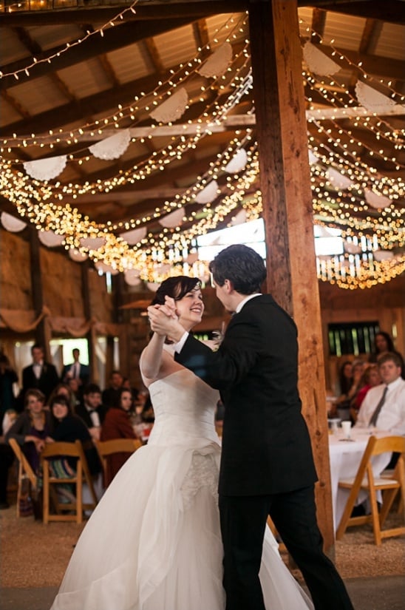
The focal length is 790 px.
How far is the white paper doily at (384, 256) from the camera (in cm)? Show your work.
Opposite edges: (373, 257), (393, 254)
True size: about 27.5 cm
Size in pixels = sqrt((393 - 373)^2 + (257 - 254)^2) = 20 px
Depth = focal length * true size / size in pixels = 790 * 27.5 / 20 = 1086.2 cm
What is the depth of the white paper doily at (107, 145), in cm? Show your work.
Opposite edges: (91, 153), (130, 134)
True size: about 31.8 cm
Size in pixels = sqrt((130 - 91)^2 + (153 - 134)^2) = 43 px
Depth = focal length * true size / size in pixels = 790 * 31.8 / 43 = 584.2 cm
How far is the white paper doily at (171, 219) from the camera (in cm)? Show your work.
Opposite edges: (159, 223), (184, 210)
True size: about 33.4 cm
Size in pixels = sqrt((184 - 159)^2 + (223 - 210)^2) = 28 px
Depth = focal length * true size / size in pixels = 790 * 33.4 / 28 = 942.4 cm
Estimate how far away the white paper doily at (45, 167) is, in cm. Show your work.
Opposite edges: (23, 169), (67, 160)
True size: about 30.8 cm
Size in pixels = sqrt((67 - 23)^2 + (169 - 160)^2) = 45 px
Depth = focal length * true size / size in pixels = 790 * 30.8 / 45 = 540.7 cm
